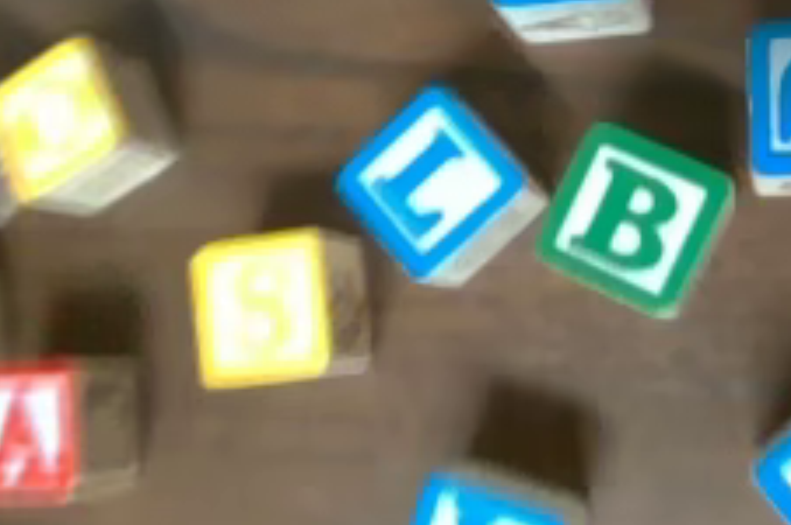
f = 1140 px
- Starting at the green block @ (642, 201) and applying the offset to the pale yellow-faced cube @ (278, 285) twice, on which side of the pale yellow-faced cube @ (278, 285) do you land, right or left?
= left
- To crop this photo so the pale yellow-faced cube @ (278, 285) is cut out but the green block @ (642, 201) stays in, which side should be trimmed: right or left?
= left
